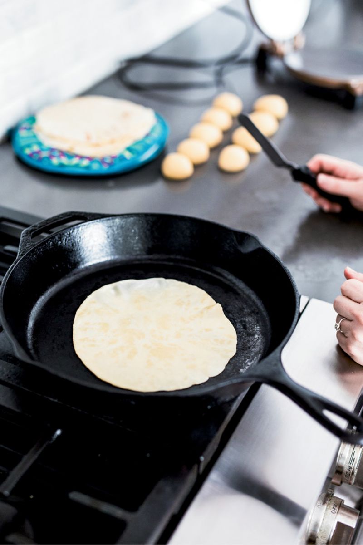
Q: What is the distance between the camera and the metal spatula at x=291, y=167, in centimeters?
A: 121 centimeters
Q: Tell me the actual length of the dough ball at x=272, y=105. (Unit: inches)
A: 2 inches
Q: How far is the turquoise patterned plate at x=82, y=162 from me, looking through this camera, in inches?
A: 50 inches
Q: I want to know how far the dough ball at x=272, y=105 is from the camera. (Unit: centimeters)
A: 142 centimeters
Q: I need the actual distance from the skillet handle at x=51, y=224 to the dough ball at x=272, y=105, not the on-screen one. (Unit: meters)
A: 0.55 meters
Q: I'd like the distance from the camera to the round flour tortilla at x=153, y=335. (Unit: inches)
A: 38 inches
